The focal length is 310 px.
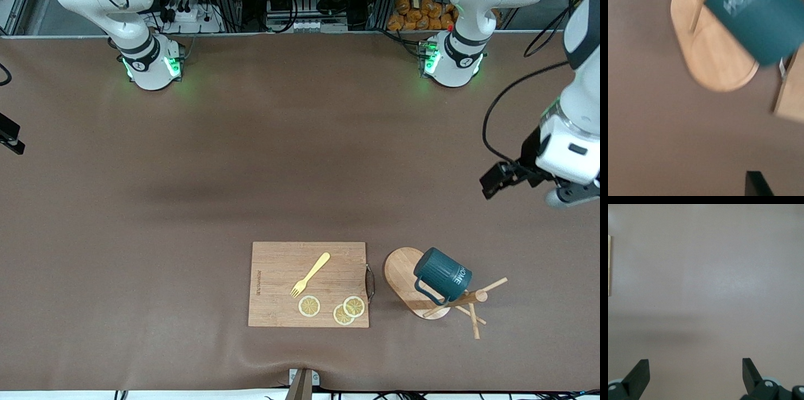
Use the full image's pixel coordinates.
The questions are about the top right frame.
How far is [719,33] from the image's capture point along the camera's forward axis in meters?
0.560

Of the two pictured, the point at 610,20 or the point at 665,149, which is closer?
the point at 610,20

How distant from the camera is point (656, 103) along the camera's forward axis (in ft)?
1.883

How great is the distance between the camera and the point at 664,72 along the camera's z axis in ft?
1.864

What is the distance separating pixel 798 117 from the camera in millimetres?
592

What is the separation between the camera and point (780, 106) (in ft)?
1.918

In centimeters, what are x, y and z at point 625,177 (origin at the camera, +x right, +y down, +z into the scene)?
(-15.4, 15.1, 58.6)

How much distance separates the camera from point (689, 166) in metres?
0.597

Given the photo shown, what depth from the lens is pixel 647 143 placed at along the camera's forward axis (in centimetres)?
58.2

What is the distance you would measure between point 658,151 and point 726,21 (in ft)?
1.148

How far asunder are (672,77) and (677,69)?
1.7 centimetres

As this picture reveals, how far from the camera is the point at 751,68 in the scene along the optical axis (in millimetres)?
576

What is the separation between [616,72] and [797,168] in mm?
390

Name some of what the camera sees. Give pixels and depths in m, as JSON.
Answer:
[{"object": "cup", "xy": [761, 9], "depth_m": 0.287}]

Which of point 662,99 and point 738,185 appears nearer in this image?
point 662,99

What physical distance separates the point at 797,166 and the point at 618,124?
0.349 m

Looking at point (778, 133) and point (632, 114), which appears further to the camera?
point (778, 133)

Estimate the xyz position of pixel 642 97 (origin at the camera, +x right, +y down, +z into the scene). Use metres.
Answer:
(-0.119, -0.001, 0.569)
